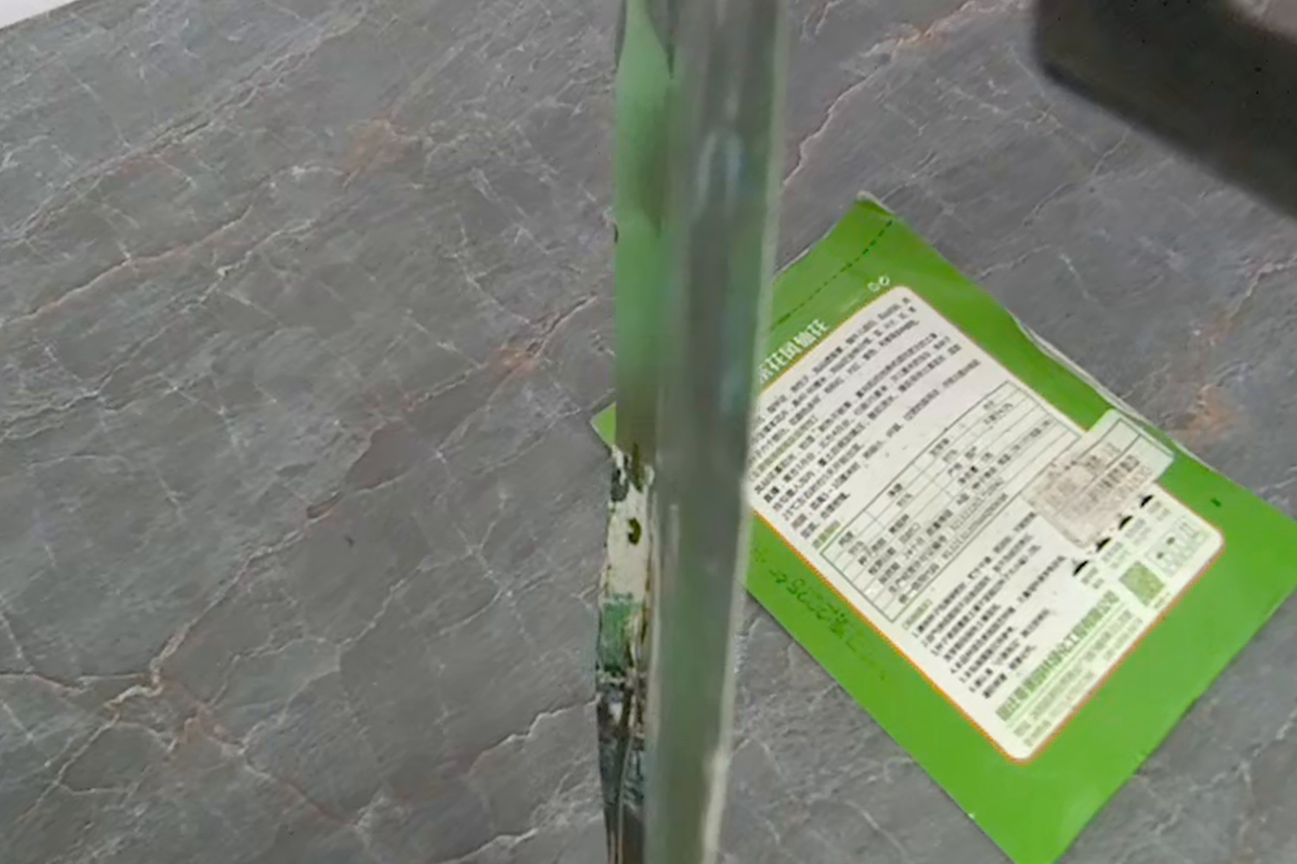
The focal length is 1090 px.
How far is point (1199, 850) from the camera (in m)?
0.236
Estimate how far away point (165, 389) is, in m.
0.310
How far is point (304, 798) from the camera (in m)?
0.257
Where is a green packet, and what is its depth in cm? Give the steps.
Position in the image: (1003, 557)
Edge pixels: (829, 670), (1084, 377)
Apparent size = sqrt((1084 - 829)**2 + (670 - 377)**2) = 388 px
Actual size ~ 10.2 cm
Depth = focal length * actual size / apparent size = 1090 * 10.2 / 388 = 28.7 cm
